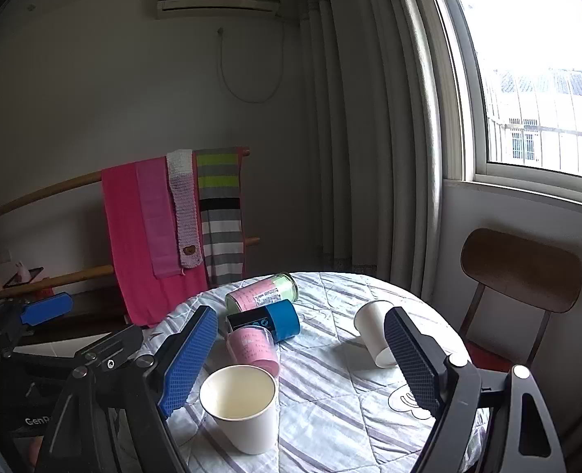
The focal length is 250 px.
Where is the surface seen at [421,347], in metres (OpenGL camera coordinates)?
(0.046, -0.039, -0.075)

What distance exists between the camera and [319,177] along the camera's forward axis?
1.46 metres

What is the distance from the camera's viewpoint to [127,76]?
1058mm

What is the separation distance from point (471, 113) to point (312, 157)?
967mm

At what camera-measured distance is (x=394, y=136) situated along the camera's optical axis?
839 mm

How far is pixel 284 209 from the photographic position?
1.58m

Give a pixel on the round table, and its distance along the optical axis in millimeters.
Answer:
(345, 414), 234 millimeters

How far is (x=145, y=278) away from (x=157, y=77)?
45.78 inches

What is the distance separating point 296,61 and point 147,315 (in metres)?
1.82

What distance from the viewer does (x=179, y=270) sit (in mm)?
1115

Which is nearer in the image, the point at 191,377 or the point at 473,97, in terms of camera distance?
the point at 191,377

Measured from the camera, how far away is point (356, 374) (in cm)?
29.7

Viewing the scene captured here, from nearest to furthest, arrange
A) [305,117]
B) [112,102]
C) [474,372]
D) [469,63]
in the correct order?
1. [474,372]
2. [469,63]
3. [112,102]
4. [305,117]

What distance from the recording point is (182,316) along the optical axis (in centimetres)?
46.5

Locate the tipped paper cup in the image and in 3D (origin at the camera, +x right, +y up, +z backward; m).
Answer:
(373, 332), at (0.112, -0.132, -0.316)

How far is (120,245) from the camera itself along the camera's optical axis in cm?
98.5

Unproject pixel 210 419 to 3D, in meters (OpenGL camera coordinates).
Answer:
(-0.098, -0.217, -0.232)

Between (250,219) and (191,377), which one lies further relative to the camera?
(250,219)

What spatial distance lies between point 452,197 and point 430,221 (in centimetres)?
13.0
